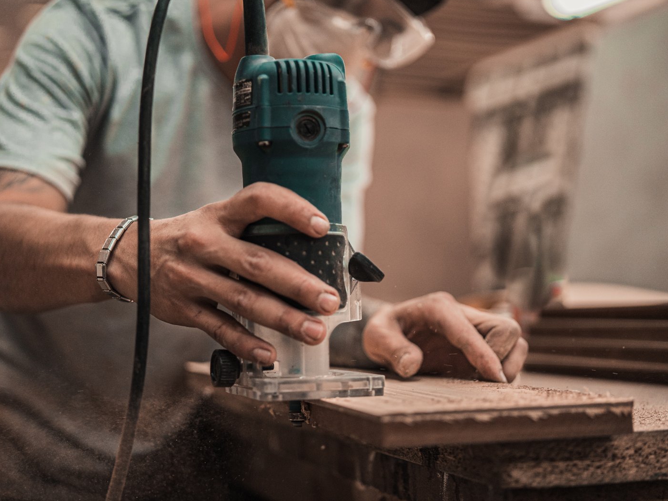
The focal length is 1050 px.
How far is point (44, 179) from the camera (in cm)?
76.8
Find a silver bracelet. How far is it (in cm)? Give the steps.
Pixel: (108, 255)
Endpoints: (105, 293), (125, 218)
Size in the image = √((125 - 105)² + (293 - 218)²) = 78 px
Physical size ≈ 5.0 cm
Depth = focal length · physical size / size in the image = 1050 · 5.0 / 78 = 67.3 cm
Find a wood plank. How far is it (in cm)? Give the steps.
Pixel: (452, 412)
Endpoints: (191, 378), (628, 419)
Size in the image = √((628 - 191)² + (419 - 378)²) = 439 px
Physical size ≈ 24.6 cm
Depth = focal length · physical size / size in the image = 1050 · 24.6 / 439 = 58.8 cm
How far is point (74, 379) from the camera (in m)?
0.776
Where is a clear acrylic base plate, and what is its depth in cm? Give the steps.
Pixel: (310, 386)
Endpoints: (226, 388), (383, 383)
Size in the image = √((383 - 226)² + (388 - 383)²) = 157 px
Physical size ≈ 9.4 cm
Depth = focal length · physical size / size in the image = 1050 · 9.4 / 157 = 62.9 cm
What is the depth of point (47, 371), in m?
0.795
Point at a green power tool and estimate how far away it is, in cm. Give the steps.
Pixel: (311, 169)
Endpoints: (293, 60), (303, 398)
Size in the image = √((303 - 293)² + (398 - 60)²) = 338 px
Physical size ≈ 20.6 cm
Depth = focal length · physical size / size in the image = 1050 · 20.6 / 338 = 64.0 cm
